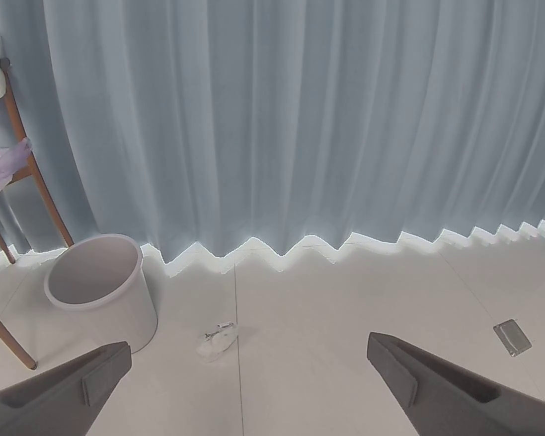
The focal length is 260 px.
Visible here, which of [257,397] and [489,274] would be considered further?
[489,274]

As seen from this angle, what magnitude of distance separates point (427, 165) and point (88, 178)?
1013 mm

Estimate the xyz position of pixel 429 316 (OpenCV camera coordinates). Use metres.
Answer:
(0.465, 0.284, 0.669)

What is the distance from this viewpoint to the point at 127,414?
42.1 cm

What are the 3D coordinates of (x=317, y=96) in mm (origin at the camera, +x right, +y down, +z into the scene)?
(111, -290, 584)

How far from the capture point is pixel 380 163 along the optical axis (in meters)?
0.720

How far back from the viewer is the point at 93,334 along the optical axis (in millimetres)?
460

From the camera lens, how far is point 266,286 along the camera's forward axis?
76.6 centimetres

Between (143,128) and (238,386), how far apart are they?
2.104 feet

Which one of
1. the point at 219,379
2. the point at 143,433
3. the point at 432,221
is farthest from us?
the point at 432,221

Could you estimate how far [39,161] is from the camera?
0.566 metres

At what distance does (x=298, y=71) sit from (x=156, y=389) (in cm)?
78.0

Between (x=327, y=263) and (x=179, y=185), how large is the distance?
1.750 ft

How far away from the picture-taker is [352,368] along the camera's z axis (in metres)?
0.555

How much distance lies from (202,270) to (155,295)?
0.169 meters

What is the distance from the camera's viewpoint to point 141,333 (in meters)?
0.540

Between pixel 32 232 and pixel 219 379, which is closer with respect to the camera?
pixel 219 379

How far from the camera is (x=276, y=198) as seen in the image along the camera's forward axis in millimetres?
739

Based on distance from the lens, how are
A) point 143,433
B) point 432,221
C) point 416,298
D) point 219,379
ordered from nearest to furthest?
point 143,433 → point 219,379 → point 416,298 → point 432,221

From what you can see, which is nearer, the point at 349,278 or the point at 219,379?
the point at 219,379

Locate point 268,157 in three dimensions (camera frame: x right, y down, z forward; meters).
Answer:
(-0.011, -0.162, 0.682)

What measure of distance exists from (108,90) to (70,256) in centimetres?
43.2

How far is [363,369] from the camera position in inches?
21.75
